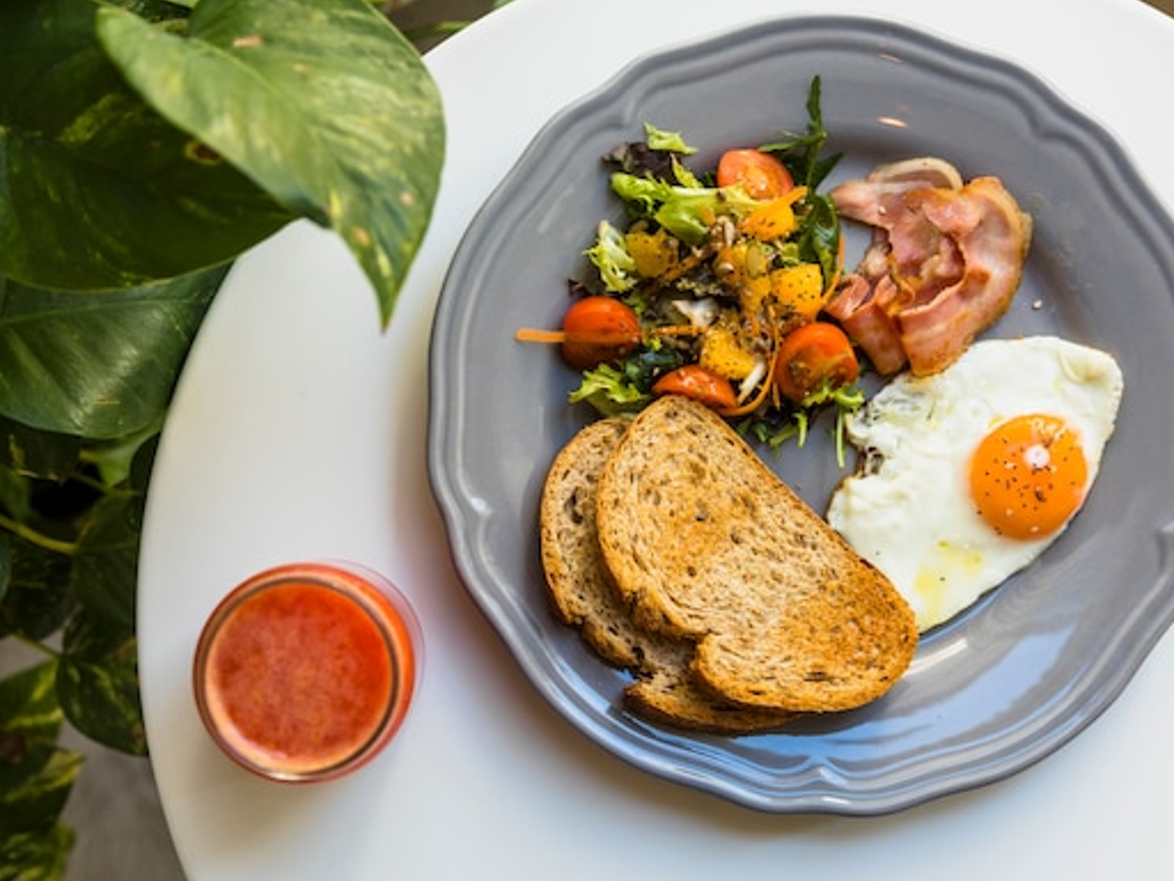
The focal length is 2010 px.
the fried egg depth value (mm):
685
the glass of smoothie distance from lens (mm):
635
depth reading for the halved cherry tomato @ [815, 361] (mm):
678
